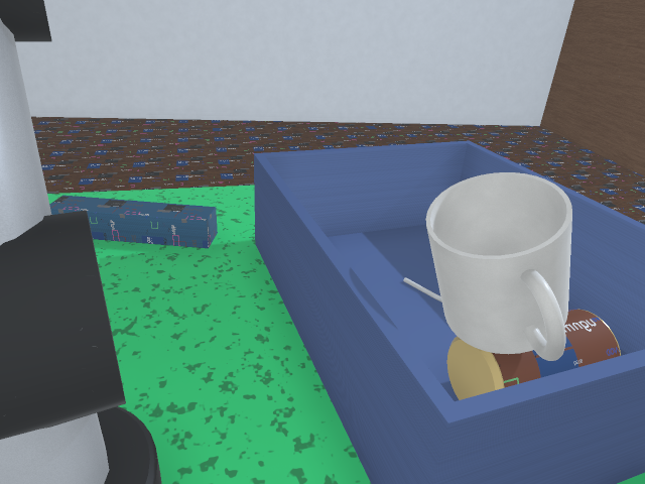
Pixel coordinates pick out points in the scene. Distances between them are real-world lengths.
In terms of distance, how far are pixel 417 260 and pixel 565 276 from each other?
0.907 ft

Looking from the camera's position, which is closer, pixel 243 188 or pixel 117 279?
pixel 117 279

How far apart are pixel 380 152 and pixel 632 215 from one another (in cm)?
242.0

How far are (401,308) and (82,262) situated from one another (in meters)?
0.35

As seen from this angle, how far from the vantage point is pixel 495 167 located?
58.1cm

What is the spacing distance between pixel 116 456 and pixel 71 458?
2.16 inches

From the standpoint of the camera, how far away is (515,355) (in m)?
0.34

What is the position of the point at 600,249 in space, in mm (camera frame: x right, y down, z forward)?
(273, 7, 457)

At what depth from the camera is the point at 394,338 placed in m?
0.26

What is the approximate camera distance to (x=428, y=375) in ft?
0.79

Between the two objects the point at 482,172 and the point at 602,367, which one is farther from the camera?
the point at 482,172

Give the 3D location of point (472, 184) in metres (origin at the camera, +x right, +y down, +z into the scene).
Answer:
(0.110, -0.042, 0.341)

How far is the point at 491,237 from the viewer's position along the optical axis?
1.223 ft

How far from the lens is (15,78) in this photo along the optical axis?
210mm

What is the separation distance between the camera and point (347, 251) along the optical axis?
0.59 m

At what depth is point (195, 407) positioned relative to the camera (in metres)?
0.36

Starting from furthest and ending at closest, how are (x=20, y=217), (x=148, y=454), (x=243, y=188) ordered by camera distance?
(x=243, y=188) > (x=148, y=454) > (x=20, y=217)
